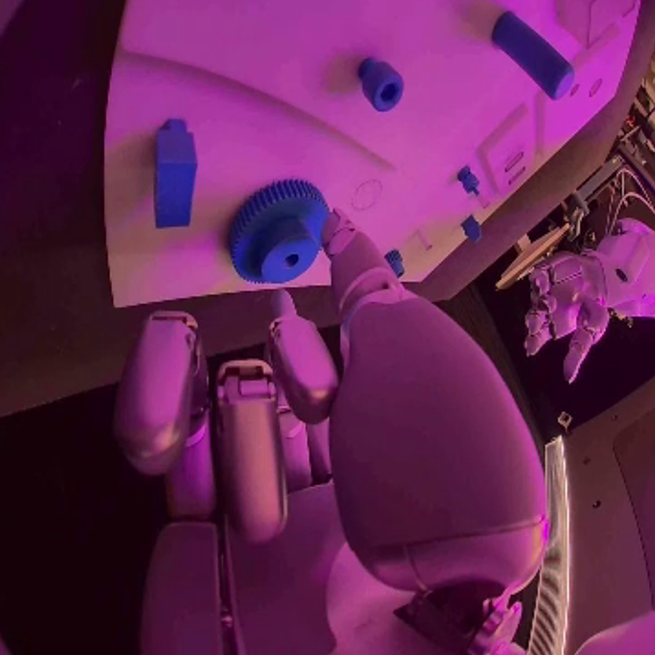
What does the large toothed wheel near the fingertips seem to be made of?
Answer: It seems to be made of plastic.
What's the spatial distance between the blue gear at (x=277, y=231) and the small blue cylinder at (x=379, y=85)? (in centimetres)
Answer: 7.4 cm.
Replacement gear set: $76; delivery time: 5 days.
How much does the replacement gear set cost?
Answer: $76
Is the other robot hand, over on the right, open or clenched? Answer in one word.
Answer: Open
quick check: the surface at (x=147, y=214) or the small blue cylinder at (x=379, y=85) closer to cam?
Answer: The small blue cylinder at (x=379, y=85).
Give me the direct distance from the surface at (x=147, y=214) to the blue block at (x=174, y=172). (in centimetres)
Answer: 4.7 cm.
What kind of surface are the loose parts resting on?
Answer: A pale, flat panel with molded shapes
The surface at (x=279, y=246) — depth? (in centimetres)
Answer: 12.2 cm.
